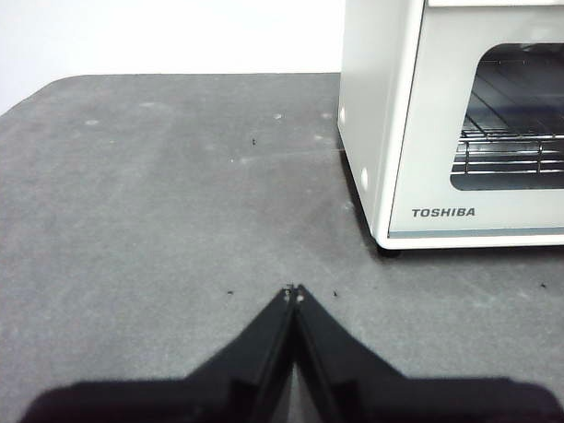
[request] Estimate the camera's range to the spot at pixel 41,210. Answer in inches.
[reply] approximately 14.6 inches
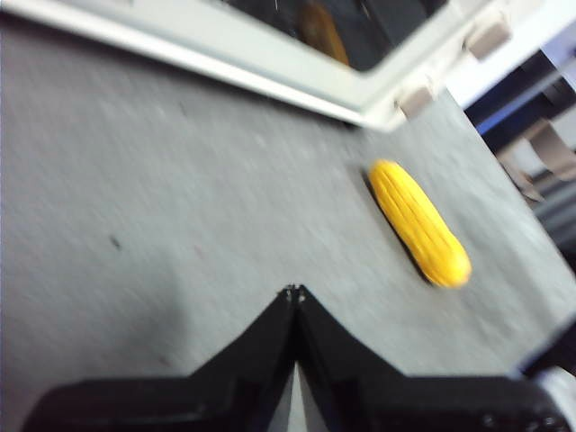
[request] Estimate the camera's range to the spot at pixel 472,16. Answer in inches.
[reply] approximately 12.6 inches
